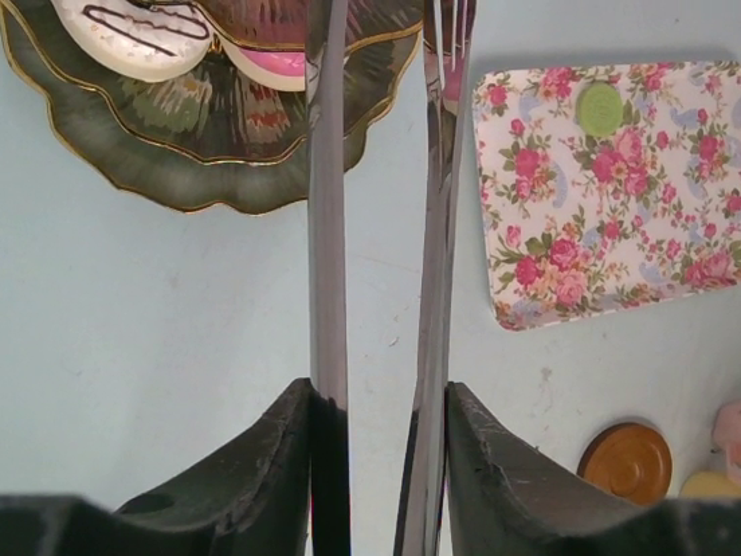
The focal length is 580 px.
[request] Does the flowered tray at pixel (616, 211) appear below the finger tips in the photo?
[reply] No
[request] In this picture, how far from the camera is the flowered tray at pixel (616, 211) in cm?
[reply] 52.9 cm
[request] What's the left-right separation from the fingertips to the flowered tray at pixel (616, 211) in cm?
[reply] Right 20.9 cm
